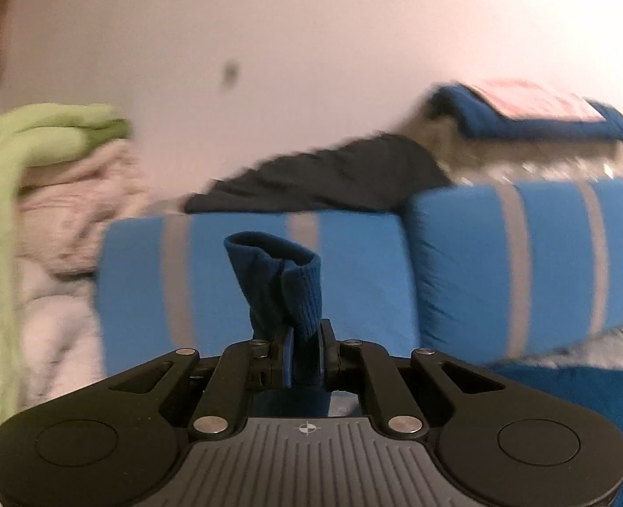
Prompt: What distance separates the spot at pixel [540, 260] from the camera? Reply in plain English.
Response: The distance between the camera and the spot at pixel [540, 260] comes out to 47.8 centimeters.

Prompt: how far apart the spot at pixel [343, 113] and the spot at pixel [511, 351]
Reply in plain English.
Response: From the spot at pixel [343, 113] to the spot at pixel [511, 351] it is 64.5 centimeters.

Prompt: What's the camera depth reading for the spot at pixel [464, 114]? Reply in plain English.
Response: Relative to the camera, the spot at pixel [464, 114] sits at a depth of 51.0 centimeters.

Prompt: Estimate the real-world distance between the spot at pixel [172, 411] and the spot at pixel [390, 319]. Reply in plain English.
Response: The direct distance between the spot at pixel [172, 411] and the spot at pixel [390, 319] works out to 48.4 centimeters.

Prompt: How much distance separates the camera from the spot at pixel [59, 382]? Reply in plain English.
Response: The camera is separated from the spot at pixel [59, 382] by 37.4 centimeters.

